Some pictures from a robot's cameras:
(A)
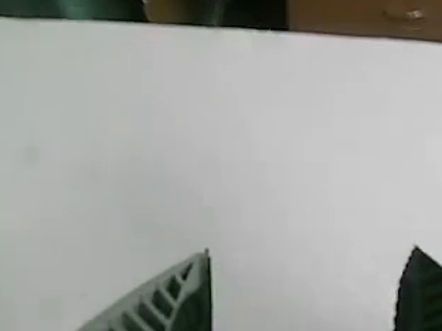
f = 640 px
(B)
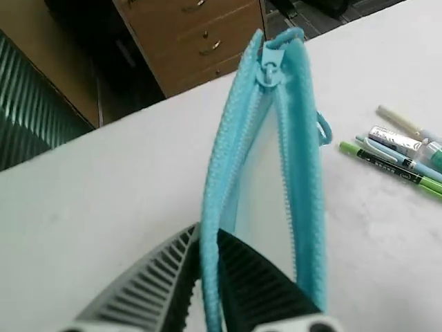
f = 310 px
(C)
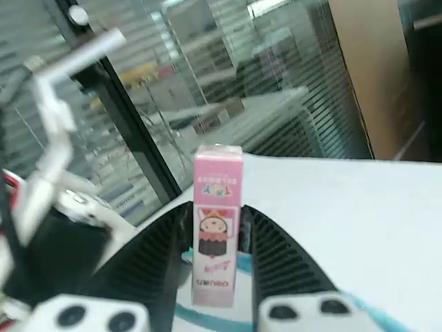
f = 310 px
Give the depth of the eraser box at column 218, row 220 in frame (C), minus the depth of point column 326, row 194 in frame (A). -34.4 cm.
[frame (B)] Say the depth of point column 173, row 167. About 47.0 cm.
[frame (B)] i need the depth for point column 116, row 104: About 168.7 cm.
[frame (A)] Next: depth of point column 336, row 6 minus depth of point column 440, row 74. About 95.7 cm.
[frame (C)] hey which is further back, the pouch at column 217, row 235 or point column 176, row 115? Point column 176, row 115.
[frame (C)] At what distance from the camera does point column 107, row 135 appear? About 68.0 cm.
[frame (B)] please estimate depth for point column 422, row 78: About 42.8 cm.
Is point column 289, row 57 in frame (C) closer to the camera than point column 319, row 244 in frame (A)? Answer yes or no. No.
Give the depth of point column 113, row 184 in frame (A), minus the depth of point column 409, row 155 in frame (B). 12.4 cm.
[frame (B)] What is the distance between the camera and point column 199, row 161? About 46.1 cm.
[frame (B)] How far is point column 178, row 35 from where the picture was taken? About 127.4 cm.
